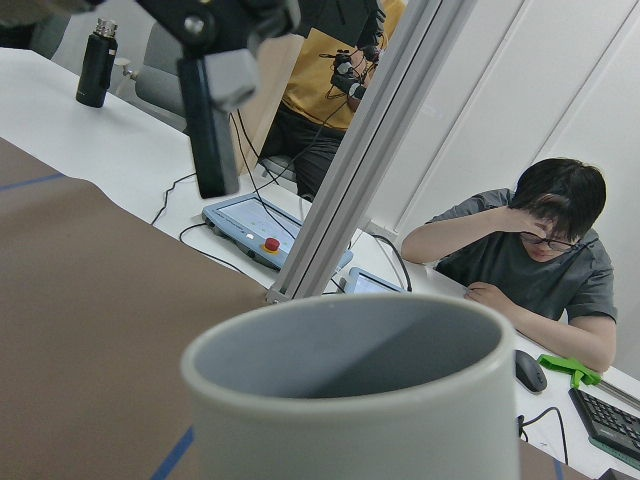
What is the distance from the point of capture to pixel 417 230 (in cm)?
125.5

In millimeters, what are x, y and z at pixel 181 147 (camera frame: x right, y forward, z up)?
(-389, 1287, 253)

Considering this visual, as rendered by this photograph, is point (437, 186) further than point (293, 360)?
Yes

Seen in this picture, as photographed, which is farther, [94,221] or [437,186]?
[437,186]

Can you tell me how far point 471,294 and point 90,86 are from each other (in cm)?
115.0

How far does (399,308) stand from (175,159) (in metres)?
1.143

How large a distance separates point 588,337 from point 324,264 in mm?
874

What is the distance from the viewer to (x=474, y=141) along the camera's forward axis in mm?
2326

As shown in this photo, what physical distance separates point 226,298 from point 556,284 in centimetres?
102.8

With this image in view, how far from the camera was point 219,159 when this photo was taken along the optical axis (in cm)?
14.4

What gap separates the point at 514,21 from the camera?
6.933 ft

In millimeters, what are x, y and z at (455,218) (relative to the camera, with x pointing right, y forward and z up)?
(363, 1252, 54)

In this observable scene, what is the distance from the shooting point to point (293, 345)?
15.2 centimetres

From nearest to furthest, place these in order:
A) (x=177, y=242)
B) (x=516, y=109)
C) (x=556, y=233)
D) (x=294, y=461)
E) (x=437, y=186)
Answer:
(x=294, y=461) → (x=177, y=242) → (x=556, y=233) → (x=516, y=109) → (x=437, y=186)

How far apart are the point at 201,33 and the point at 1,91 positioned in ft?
4.068

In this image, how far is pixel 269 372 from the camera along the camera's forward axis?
14.7 centimetres

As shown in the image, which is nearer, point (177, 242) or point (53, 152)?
point (177, 242)

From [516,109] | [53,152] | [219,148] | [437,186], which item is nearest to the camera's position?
[219,148]

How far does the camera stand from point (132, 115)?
134.1cm

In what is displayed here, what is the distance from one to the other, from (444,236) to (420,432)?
113.7 cm

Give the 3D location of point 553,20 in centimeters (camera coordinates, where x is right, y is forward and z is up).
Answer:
(104.6, 207.5, 98.2)

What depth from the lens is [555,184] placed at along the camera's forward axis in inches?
42.13

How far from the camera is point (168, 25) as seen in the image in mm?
148
